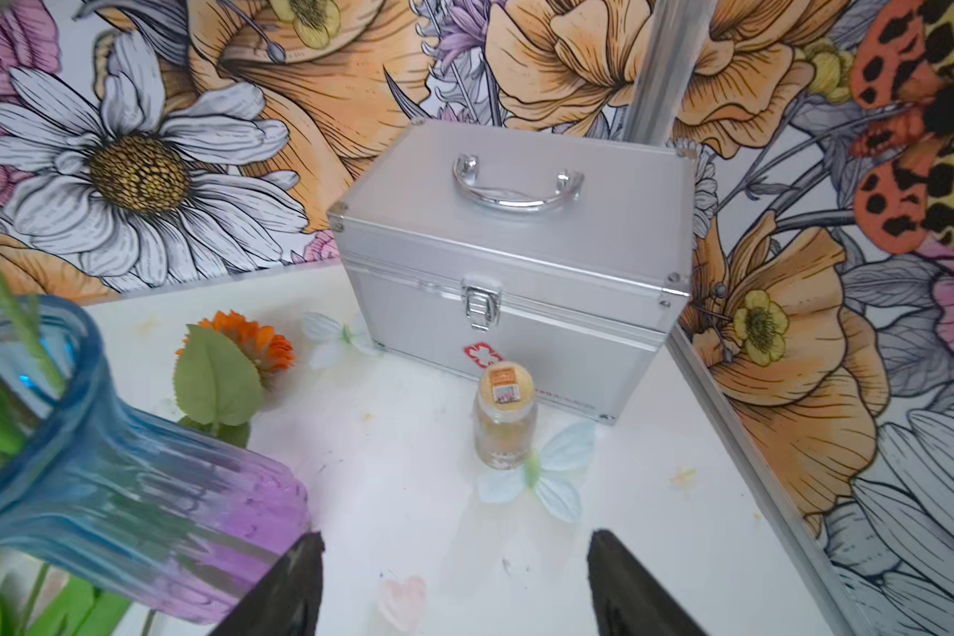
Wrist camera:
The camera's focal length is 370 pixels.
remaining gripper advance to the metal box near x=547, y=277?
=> 0.173 metres
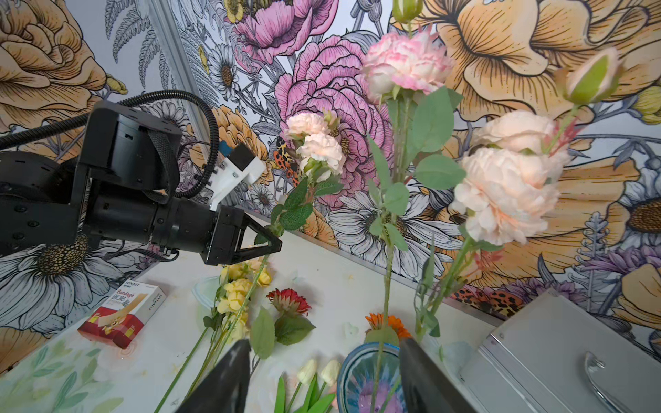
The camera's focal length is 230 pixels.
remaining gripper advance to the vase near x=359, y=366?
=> 0.111 metres
